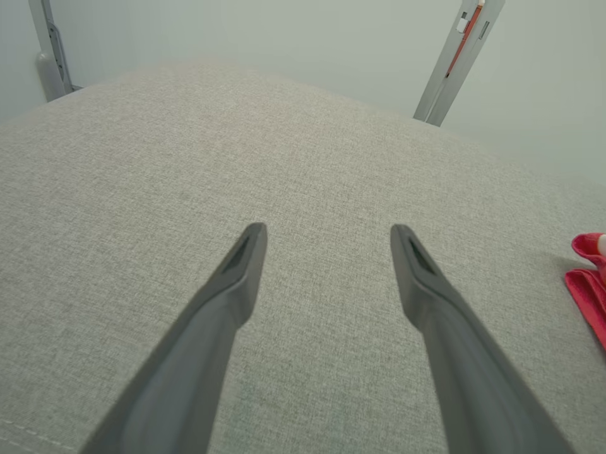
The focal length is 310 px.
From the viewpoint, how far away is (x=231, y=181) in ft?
0.816

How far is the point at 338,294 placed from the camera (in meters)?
0.197

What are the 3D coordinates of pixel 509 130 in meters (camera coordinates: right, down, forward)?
(0.513, -0.242, 0.717)

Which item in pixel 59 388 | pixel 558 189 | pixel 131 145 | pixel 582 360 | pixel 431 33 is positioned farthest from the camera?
pixel 431 33

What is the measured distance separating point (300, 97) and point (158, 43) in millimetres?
631

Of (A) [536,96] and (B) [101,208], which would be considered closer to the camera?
(B) [101,208]

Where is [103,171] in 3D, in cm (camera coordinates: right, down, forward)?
(-15.1, -4.3, 23.6)

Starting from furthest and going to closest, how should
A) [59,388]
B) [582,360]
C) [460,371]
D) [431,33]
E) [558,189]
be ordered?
[431,33] → [558,189] → [582,360] → [59,388] → [460,371]

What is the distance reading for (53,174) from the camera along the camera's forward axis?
0.744 feet

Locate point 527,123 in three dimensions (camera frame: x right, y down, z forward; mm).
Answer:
(548, -252, 697)

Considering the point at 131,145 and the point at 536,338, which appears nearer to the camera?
the point at 536,338

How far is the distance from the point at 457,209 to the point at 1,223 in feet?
1.124

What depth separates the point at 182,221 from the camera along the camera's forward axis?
21.5cm

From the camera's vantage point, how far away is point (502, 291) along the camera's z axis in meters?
0.217

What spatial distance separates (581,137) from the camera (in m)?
0.682

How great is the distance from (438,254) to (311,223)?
0.101 m

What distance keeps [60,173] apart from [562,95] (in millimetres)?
913

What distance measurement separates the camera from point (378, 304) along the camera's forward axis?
0.646ft

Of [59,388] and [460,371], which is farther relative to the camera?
[59,388]

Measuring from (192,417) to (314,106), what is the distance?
383 mm

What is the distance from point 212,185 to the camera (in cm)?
24.2

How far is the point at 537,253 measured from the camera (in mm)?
251

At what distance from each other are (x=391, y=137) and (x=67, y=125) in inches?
12.97
